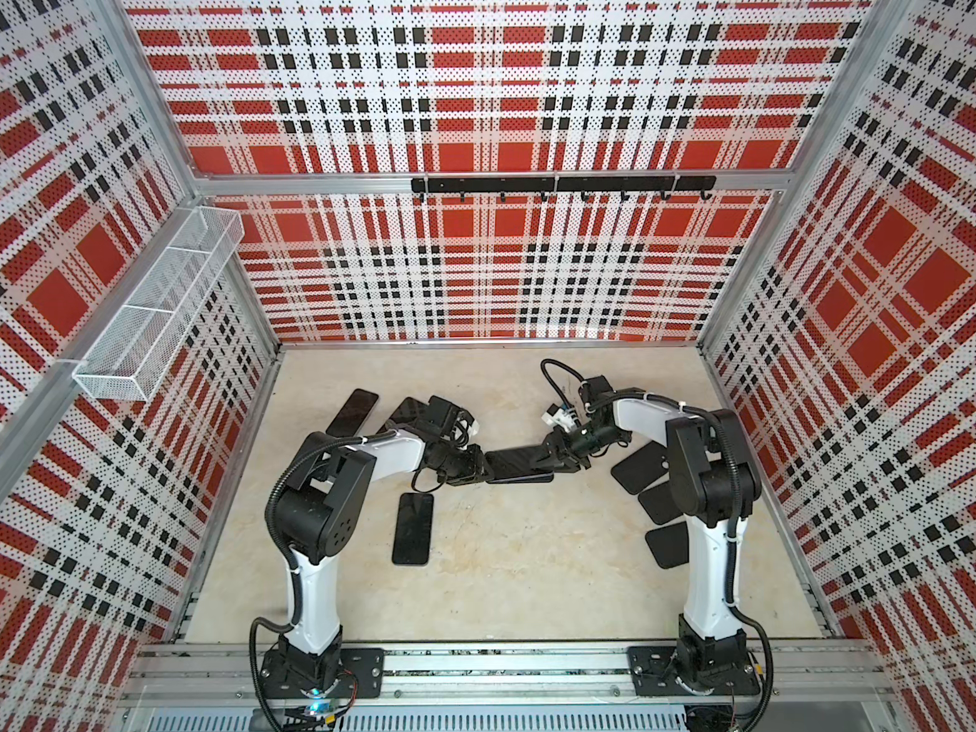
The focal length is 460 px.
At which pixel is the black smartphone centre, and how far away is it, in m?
(411, 546), 0.883 m
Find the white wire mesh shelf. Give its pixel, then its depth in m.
(127, 361), 0.692 m
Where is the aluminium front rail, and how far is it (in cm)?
(474, 690), 74.1 cm
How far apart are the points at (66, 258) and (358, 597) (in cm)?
69.7
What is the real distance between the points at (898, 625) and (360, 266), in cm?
120.9
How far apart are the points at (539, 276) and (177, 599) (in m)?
1.029
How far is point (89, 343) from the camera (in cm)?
64.4
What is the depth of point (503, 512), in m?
0.937
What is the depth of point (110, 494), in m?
0.723
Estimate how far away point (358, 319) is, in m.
1.229
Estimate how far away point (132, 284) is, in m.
0.737
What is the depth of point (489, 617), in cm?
81.2
